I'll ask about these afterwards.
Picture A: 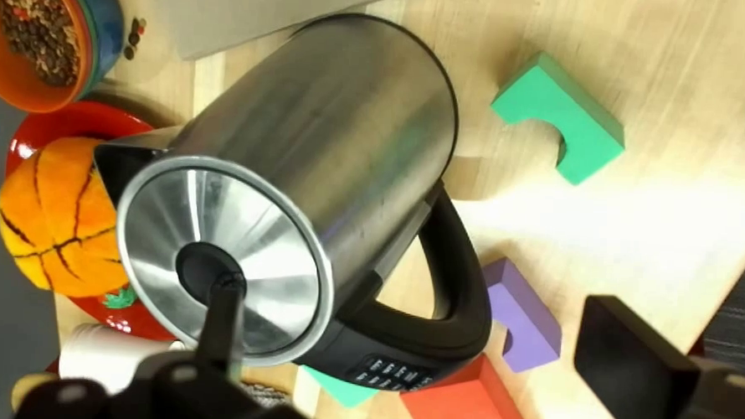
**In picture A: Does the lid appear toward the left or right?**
Left

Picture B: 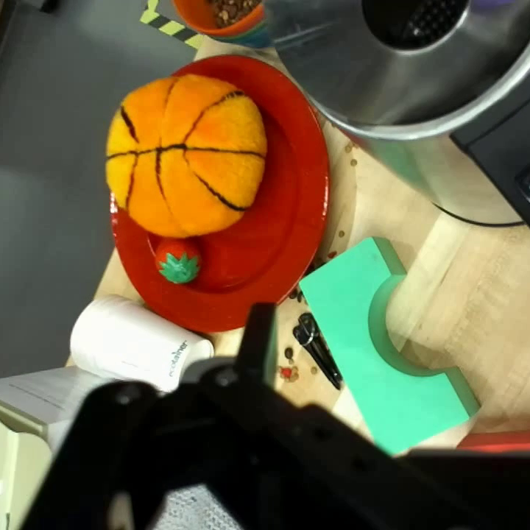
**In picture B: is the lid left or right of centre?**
Right

